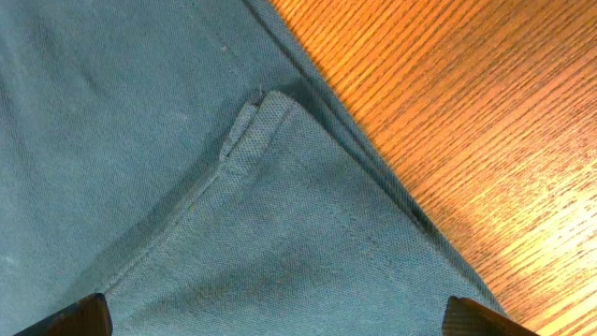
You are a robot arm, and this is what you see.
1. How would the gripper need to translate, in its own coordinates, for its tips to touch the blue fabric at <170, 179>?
5.6 cm to the left / 0.3 cm up / 8.4 cm forward.
